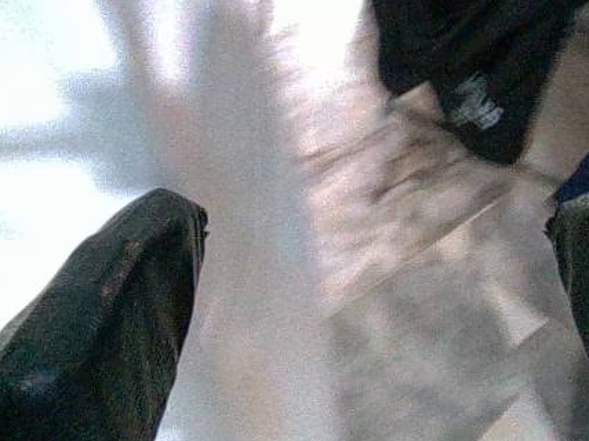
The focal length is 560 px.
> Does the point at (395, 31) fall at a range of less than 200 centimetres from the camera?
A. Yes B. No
A. Yes
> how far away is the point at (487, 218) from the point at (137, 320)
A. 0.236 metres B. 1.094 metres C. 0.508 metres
B. 1.094 metres
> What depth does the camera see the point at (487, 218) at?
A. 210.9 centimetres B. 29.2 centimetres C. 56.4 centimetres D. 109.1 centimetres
D. 109.1 centimetres
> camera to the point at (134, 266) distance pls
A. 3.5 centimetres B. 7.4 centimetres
B. 7.4 centimetres
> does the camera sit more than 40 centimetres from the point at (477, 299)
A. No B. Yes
B. Yes
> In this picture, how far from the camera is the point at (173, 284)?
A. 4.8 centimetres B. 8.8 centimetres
B. 8.8 centimetres
